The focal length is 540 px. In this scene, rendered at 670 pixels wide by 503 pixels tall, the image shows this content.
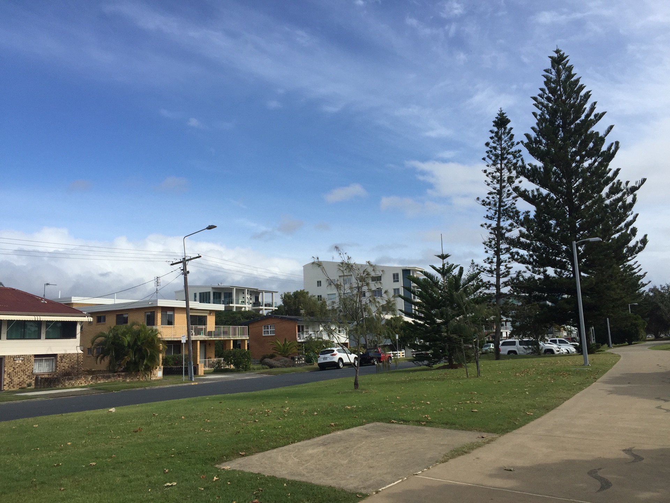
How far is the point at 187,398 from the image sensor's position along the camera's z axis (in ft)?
60.2

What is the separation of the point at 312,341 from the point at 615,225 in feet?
93.7

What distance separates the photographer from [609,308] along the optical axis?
35406 millimetres

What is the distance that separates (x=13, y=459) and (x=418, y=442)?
5.96 meters

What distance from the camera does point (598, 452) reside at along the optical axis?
6938mm

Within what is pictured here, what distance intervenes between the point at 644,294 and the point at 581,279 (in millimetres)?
40330

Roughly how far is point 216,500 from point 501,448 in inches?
156

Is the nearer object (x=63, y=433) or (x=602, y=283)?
(x=63, y=433)

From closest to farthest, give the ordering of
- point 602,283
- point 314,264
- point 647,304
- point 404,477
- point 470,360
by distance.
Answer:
point 404,477 < point 314,264 < point 470,360 < point 602,283 < point 647,304

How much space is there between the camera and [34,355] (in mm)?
32000

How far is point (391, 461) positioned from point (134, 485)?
3.10 metres

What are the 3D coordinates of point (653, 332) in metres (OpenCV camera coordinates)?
(46.23, 11.79, 77.81)

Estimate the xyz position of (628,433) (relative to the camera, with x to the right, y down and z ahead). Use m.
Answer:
(4.45, 2.76, 8.12)

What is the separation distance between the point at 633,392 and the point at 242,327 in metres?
41.7

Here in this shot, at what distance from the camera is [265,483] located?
19.6ft

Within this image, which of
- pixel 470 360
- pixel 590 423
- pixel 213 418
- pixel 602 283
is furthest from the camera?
pixel 602 283

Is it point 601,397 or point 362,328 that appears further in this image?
point 362,328

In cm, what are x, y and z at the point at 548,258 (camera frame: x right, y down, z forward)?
(1485, 50, 3719)

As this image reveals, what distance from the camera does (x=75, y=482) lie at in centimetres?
634

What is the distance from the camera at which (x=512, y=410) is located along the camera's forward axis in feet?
34.6

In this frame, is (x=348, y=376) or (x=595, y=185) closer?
(x=348, y=376)

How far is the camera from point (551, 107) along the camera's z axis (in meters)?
37.2

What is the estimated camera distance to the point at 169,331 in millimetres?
43125
